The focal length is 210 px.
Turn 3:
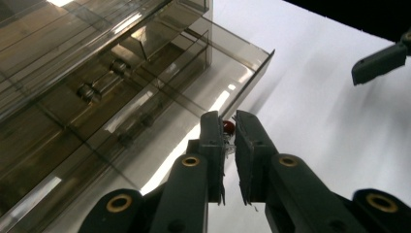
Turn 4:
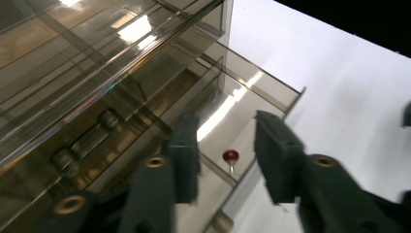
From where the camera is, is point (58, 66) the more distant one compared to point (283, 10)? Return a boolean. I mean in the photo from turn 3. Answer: False
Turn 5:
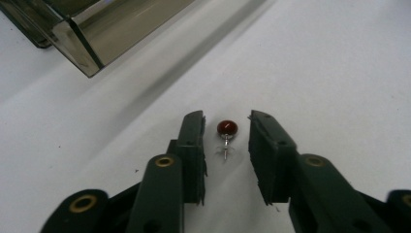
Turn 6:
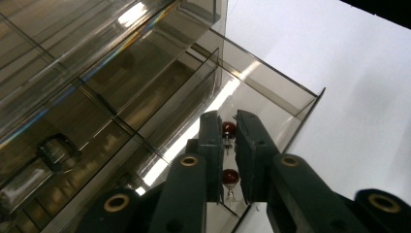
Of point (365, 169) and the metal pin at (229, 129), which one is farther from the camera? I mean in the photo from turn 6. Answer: Point (365, 169).
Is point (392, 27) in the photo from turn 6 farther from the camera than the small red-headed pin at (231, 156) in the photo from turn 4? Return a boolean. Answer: True
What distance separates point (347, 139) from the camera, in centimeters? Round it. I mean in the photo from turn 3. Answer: 21 cm.
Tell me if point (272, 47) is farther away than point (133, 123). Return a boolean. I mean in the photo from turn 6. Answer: True
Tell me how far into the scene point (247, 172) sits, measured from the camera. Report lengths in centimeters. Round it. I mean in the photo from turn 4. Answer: 17 cm.
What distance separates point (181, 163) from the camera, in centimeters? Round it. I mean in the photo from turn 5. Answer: 7 cm.
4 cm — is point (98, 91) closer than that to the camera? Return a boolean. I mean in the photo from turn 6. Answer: False
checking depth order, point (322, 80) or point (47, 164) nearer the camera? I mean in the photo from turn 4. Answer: Point (47, 164).
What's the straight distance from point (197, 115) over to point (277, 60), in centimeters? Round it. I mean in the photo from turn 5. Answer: 8 cm.
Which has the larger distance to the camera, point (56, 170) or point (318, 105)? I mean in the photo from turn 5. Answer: Point (318, 105).
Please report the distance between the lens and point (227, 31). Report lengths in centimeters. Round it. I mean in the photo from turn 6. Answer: 21 cm.
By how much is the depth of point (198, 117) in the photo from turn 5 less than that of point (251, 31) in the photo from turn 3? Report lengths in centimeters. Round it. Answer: 19 cm.
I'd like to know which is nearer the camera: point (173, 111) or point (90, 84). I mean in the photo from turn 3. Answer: Point (90, 84).
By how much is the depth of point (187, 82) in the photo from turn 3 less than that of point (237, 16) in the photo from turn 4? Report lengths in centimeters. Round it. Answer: 5 cm.
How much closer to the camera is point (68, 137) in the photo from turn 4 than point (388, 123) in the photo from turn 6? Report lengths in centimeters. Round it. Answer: 8 cm.
